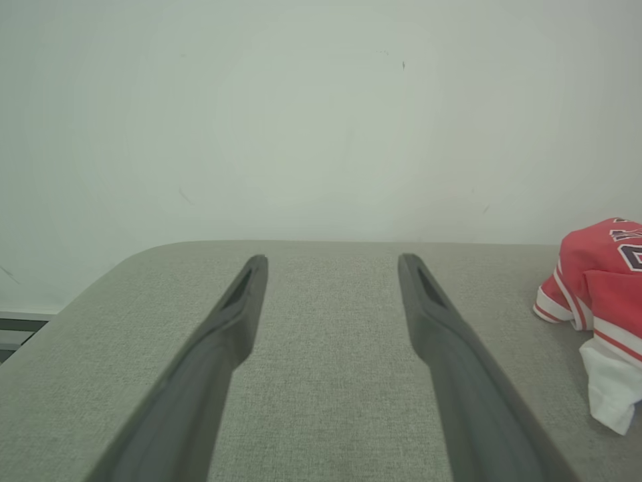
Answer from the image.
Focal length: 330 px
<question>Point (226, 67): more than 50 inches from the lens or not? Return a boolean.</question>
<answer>False</answer>
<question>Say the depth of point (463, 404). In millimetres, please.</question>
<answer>66</answer>
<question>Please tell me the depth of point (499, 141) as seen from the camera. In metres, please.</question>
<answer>0.573</answer>
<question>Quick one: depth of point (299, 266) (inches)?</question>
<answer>16.3</answer>
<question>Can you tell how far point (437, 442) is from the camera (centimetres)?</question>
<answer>20.6</answer>
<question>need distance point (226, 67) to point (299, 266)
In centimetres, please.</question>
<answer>37.1</answer>
